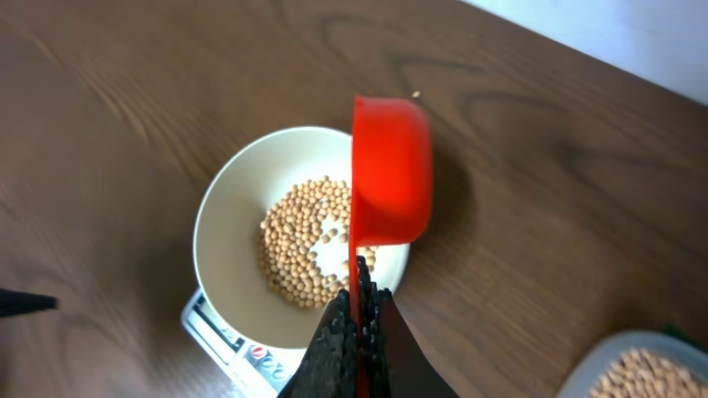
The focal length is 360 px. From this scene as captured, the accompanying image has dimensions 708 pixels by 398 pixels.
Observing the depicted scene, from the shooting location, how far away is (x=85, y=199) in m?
0.446

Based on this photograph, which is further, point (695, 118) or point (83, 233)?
point (83, 233)

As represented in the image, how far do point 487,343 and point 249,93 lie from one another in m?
0.372

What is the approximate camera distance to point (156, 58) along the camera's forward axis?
1.587 feet

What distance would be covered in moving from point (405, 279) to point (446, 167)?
11.8 cm

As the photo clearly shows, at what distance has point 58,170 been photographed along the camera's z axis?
467 mm

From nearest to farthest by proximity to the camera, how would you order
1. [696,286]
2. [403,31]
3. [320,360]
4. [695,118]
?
[320,360] < [696,286] < [695,118] < [403,31]

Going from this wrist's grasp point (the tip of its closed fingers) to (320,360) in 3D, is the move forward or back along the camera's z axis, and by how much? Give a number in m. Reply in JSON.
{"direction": "back", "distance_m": 0.026}

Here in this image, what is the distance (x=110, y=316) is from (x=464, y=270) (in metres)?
0.383

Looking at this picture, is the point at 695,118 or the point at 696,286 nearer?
the point at 696,286

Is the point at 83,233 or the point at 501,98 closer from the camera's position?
the point at 501,98

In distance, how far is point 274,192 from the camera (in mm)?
335

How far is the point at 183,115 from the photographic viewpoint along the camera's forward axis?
1.469ft

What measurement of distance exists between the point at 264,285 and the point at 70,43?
0.503 metres

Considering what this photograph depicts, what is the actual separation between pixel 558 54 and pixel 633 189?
6.01 inches

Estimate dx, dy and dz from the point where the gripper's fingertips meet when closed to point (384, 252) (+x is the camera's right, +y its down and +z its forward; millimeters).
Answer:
(29, 12, 208)

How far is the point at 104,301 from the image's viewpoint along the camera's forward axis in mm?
402

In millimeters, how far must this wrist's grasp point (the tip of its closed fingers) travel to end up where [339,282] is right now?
219

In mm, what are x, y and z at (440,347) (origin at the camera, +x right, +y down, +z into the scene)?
(80, 134, 318)

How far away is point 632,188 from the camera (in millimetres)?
320

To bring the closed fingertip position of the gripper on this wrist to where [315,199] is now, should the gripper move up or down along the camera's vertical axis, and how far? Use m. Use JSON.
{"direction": "up", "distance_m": 0.033}

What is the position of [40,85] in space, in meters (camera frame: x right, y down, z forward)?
(-0.450, -0.162, 0.516)

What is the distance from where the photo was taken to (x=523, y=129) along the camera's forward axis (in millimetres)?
353

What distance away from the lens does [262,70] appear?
44.0 centimetres

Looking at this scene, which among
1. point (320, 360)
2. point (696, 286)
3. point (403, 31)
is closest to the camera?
point (320, 360)

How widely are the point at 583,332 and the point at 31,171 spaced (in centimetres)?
66.4

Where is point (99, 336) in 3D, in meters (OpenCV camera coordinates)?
(-0.277, 0.154, 0.392)
